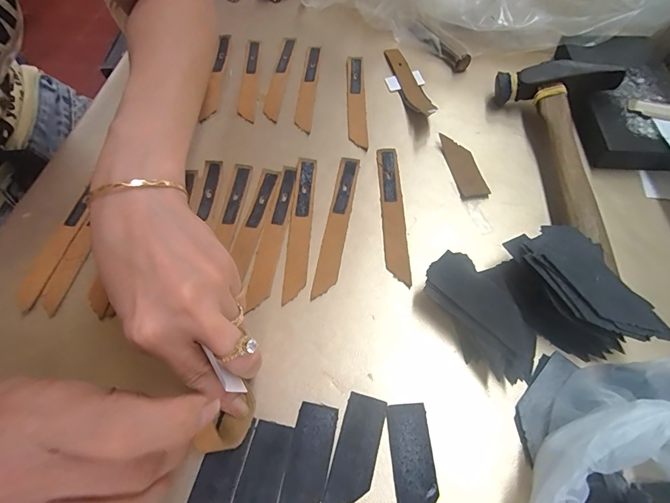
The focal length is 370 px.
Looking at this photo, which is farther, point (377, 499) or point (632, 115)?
point (632, 115)

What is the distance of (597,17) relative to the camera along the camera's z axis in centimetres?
33.6

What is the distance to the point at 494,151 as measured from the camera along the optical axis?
317 millimetres

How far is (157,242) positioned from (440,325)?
178 mm

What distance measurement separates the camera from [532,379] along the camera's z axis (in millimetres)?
223

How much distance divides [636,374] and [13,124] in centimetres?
52.2

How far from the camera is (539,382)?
8.72 inches

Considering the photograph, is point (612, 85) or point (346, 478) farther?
point (612, 85)

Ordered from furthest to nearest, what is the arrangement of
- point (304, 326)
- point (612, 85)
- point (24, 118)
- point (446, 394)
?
point (24, 118) → point (612, 85) → point (304, 326) → point (446, 394)

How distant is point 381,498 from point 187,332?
13.5cm

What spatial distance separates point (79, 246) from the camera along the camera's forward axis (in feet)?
0.912

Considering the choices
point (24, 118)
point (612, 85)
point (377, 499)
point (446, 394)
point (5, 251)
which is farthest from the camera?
point (24, 118)

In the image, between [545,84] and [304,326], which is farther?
[545,84]

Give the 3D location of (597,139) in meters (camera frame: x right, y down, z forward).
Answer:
(0.208, -0.089, 0.291)

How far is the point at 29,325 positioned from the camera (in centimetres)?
25.1

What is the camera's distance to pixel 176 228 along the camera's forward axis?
193mm

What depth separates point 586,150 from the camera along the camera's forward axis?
0.983 feet

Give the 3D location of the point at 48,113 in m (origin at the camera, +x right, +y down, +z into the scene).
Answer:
(-0.301, -0.145, 0.386)

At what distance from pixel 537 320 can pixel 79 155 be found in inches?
15.90

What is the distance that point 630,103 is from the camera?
304mm

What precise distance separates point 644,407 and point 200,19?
0.381 meters

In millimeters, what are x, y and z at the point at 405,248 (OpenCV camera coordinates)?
(52, -2, 270)

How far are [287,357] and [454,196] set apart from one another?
0.587 feet
